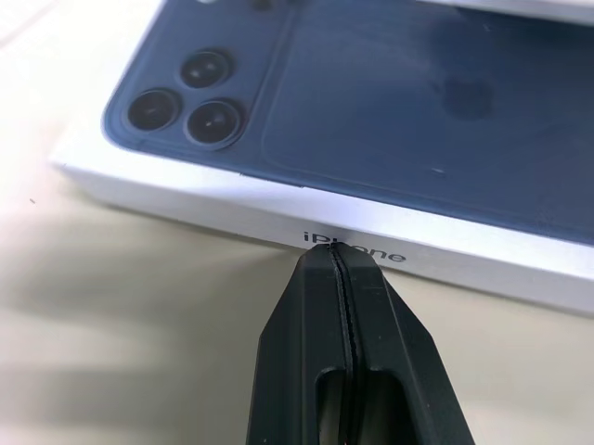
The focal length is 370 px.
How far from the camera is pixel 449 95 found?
10.1 centimetres

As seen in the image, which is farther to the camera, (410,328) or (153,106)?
(153,106)

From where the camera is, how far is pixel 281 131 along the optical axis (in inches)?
3.78

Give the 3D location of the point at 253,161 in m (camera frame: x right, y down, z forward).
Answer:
(-0.011, -0.016, 0.093)

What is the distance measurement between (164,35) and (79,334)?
9.2cm

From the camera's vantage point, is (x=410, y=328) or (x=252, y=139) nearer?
(x=410, y=328)

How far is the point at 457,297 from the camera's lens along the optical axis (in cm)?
10.7

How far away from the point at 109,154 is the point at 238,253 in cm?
4.5

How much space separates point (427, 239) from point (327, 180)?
0.03 meters

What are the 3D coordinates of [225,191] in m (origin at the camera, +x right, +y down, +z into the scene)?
(-0.017, -0.008, 0.090)

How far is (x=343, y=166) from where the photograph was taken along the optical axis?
92 mm

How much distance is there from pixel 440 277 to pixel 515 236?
2.2cm

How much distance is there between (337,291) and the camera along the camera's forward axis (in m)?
0.07

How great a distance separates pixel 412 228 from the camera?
8.5cm

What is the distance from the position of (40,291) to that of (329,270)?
8.8 centimetres

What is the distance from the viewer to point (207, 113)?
0.10 metres

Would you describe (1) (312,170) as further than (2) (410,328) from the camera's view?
Yes

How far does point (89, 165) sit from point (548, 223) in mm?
115

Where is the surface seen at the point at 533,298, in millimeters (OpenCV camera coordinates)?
(64, 20, 98)

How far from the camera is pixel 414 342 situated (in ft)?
0.21

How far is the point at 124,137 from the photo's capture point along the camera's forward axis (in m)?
0.10
